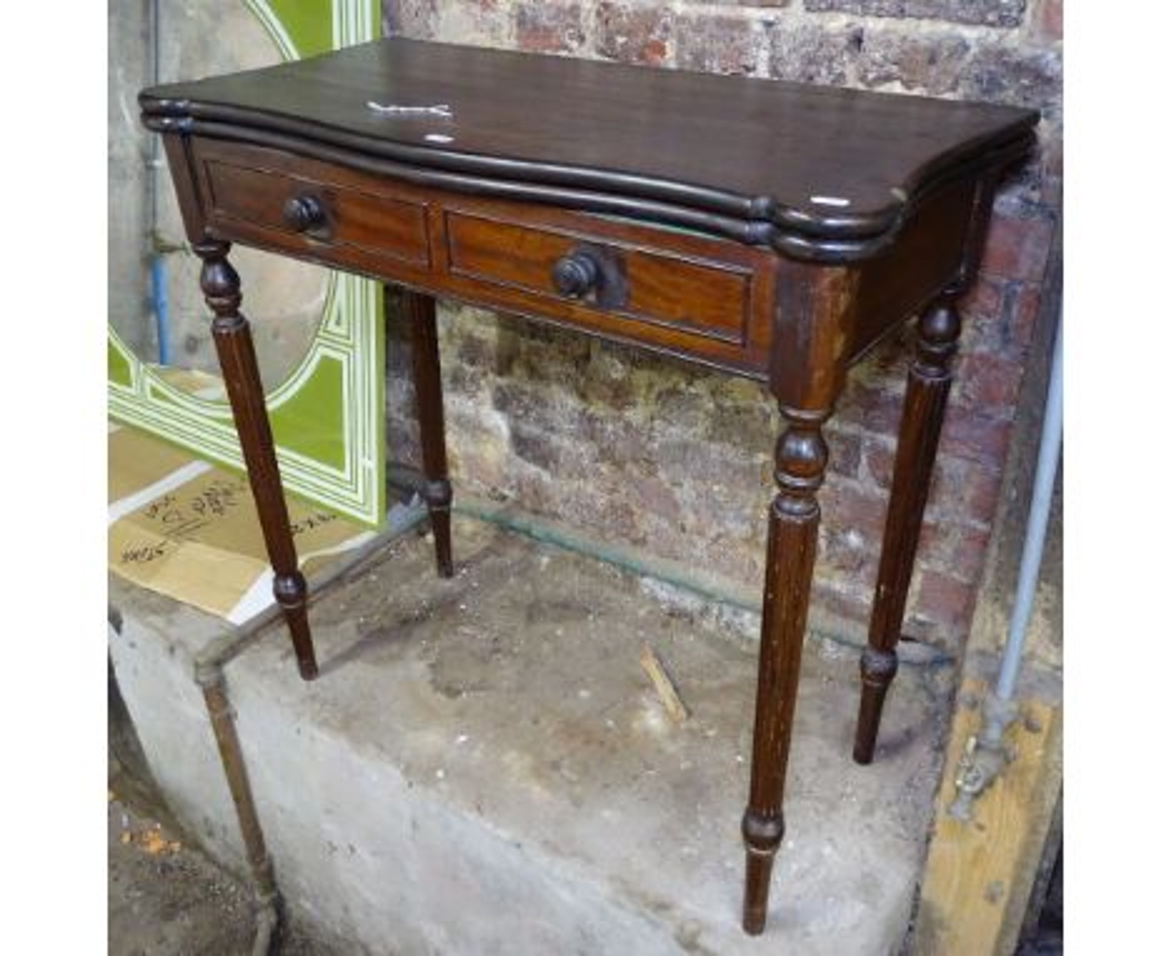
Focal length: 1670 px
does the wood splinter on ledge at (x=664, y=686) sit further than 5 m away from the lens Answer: no
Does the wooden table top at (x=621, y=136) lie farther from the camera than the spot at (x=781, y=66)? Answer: no
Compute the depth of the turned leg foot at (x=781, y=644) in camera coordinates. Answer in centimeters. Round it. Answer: around 172 cm
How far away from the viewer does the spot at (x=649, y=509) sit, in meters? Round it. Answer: around 2.47 m
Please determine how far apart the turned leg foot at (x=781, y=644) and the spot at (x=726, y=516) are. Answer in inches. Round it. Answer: around 27 in
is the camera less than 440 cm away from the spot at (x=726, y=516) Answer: yes
